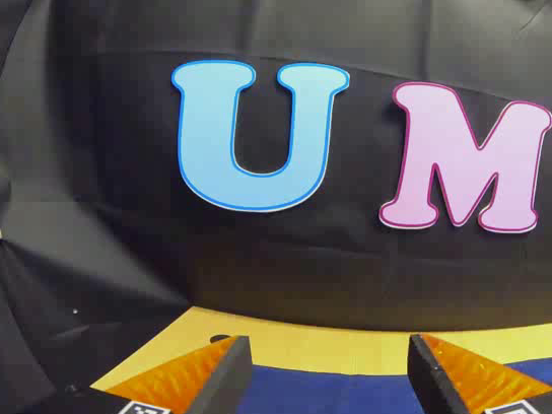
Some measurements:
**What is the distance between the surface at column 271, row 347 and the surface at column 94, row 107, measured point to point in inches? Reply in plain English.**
Roughly 27.7 inches in a straight line.

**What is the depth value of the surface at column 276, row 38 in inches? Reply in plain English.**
The depth is 21.1 inches.

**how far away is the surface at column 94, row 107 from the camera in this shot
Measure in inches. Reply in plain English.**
About 24.4 inches from the camera.

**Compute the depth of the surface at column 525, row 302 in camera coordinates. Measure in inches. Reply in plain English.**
Close to 24.6 inches.

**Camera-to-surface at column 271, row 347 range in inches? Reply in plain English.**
Looks like 24.8 inches.

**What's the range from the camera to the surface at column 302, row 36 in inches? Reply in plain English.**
Close to 20.8 inches.

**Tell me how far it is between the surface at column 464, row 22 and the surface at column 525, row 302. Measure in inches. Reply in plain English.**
They're about 31.1 inches apart.

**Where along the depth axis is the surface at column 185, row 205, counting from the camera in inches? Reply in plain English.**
It's roughly 25.9 inches from the lens.

